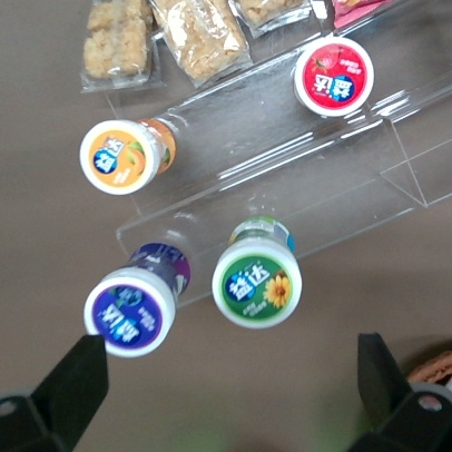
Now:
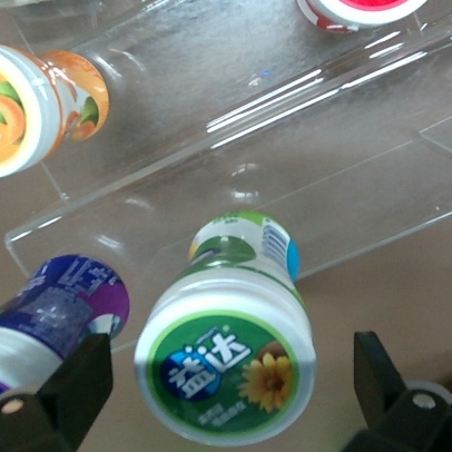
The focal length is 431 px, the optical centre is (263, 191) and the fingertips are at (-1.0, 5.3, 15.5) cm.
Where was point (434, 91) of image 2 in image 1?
[370, 150]
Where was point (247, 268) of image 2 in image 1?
[267, 238]
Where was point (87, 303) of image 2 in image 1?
[172, 266]
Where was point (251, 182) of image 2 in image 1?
[266, 200]
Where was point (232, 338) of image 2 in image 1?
[261, 267]
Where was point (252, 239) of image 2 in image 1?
[268, 229]
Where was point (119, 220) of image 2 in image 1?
[186, 222]
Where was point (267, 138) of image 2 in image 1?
[276, 174]
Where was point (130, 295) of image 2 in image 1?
[191, 268]
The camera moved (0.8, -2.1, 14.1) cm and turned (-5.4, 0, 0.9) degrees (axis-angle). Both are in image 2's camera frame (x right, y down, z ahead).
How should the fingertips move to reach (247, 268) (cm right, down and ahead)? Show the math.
Same point in image 1: (267, 238)
Lens distortion: small
Without the rotation = (267, 238) rotated by (5.4, 0, -0.9) degrees = (267, 197)
Shift in y = 197 - 268 = -71 px
Pixels from centre = 197 - 191 = 6 px
Depth = (focal length * move down - pixels from centre * move ahead) / shift = (431 * (-2.1) - 6 * 14.1) / (-71) = (-905.1 - 84.6) / (-71) = -989.7 / (-71) = 13.9 cm
Right of the camera = (x - centre x) * depth / focal length = (247 - 263) * 13.9 / 431 = -0.5 cm
Down from the camera = (y - centre y) * depth / focal length = (268 - 191) * 13.9 / 431 = 2.5 cm
Offset = (right, down, depth) - fingertips = (-0.5, 2.5, 13.9) - (-1.0, 5.3, 15.5) = (0.5, -2.8, -1.6) cm
Between the fingers? no
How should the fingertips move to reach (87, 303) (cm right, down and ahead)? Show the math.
Same point in image 1: (172, 266)
Lens distortion: small
Without the rotation = (172, 266) rotated by (5.4, 0, -0.9) degrees = (174, 226)
Shift in x = 174 - 87 = 87 px
Pixels from centre = 174 - 263 = -89 px
Depth = (focal length * move right - pixels from centre * move ahead) / shift = (431 * 0.8 - (-89) * 14.1) / 87 = (344.8 - (-1254.9)) / 87 = 1599.7 / 87 = 18.4 cm
Right of the camera = (x - centre x) * depth / focal length = (87 - 263) * 18.4 / 431 = -7.5 cm
Down from the camera = (y - centre y) * depth / focal length = (303 - 191) * 18.4 / 431 = 4.8 cm
Offset = (right, down, depth) - fingertips = (-7.5, 4.8, 18.4) - (-1.0, 5.3, 15.5) = (-6.5, -0.5, 2.9) cm
Between the fingers? no
